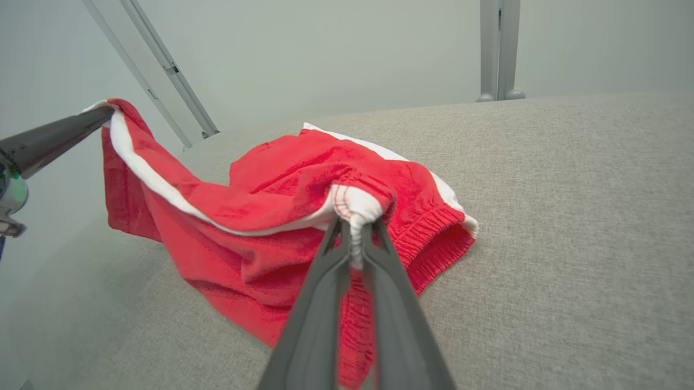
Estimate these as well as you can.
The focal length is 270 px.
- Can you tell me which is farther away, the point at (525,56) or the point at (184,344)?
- The point at (525,56)
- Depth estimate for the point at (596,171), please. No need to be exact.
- Approx. 0.19 m
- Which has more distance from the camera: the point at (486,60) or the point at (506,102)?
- The point at (486,60)
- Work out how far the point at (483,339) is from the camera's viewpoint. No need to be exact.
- Approx. 0.13 m
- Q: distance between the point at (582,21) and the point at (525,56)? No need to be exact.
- Approx. 0.10 m
